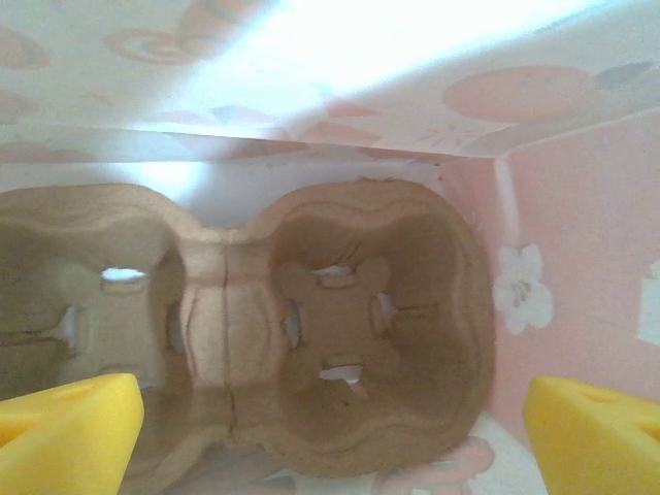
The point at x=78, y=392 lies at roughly 3.2 inches from the camera.
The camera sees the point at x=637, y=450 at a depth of 2.4 inches.
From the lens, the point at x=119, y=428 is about 3.4 inches away.
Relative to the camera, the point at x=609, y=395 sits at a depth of 3.2 inches.
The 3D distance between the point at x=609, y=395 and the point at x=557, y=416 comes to 0.4 inches.
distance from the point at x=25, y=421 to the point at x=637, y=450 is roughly 4.0 inches
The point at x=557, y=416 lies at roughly 3.2 inches from the camera.
